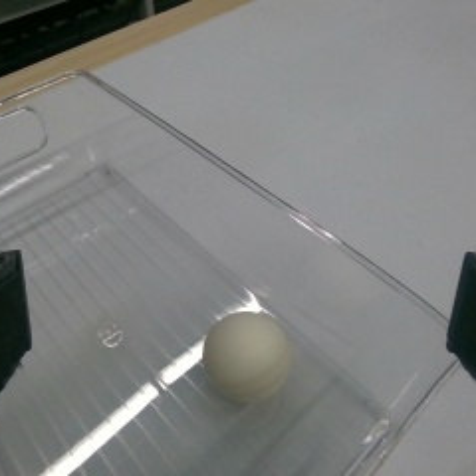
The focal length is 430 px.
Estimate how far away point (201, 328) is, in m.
0.242
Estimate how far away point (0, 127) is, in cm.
38.1
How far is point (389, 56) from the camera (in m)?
0.439
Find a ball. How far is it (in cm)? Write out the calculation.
Location: (248, 356)
Edges: (205, 369), (293, 343)
Size in pixels = √((293 − 205)² + (369 − 343)²) = 92 px
Actual size ≈ 4.3 cm
Depth = focal length × actual size ÷ size in pixels = 430 × 4.3 ÷ 92 = 20.1 cm
